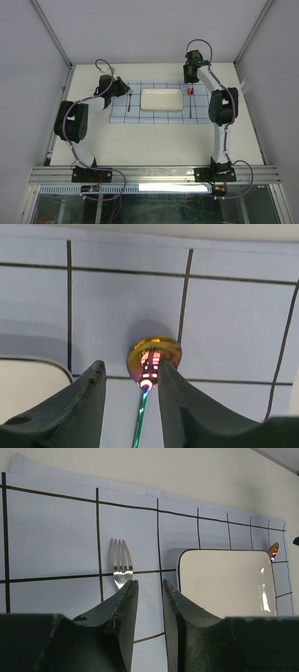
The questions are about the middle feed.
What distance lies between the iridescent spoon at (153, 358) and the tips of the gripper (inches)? 2.0 inches
